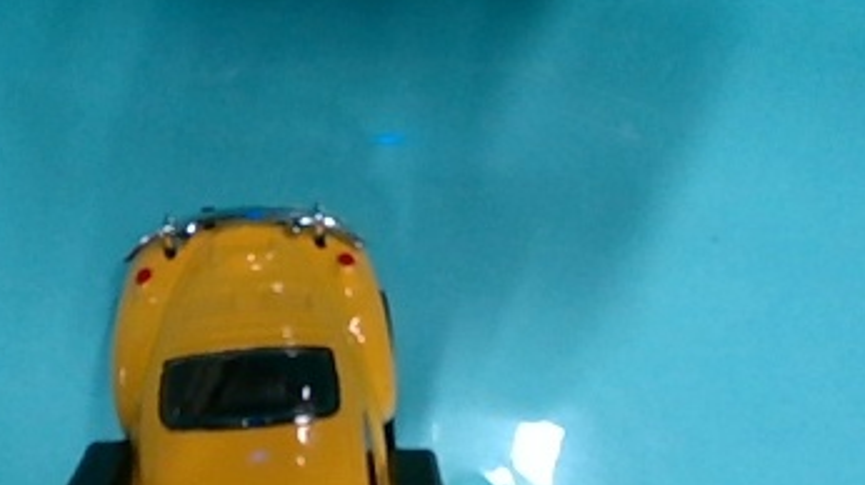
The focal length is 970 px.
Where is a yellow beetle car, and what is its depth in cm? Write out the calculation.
Pixel: (256, 383)
Edge pixels: (134, 479), (387, 476)
Size in pixels = sqrt((387 - 134)^2 + (479 - 476)^2) = 253 px
Physical size ≈ 3.5 cm
Depth = focal length * physical size / size in pixels = 970 * 3.5 / 253 = 13.4 cm
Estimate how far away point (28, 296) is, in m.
0.185
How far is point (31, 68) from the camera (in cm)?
18.2
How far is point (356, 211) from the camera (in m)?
0.178
